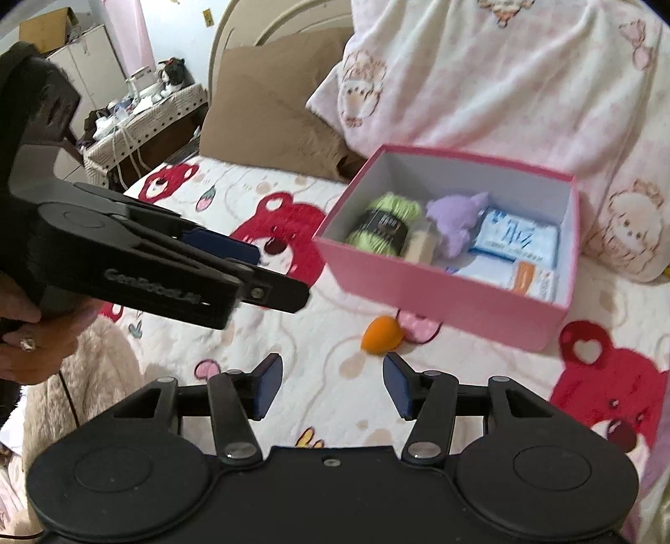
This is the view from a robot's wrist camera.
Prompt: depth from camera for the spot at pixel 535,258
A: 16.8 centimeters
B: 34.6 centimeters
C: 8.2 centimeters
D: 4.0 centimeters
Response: B

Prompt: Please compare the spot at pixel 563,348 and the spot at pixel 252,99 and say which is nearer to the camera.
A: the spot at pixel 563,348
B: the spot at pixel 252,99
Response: A

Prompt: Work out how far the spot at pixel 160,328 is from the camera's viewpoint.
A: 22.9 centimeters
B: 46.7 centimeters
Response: B

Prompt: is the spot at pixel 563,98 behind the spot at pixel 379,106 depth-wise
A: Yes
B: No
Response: B

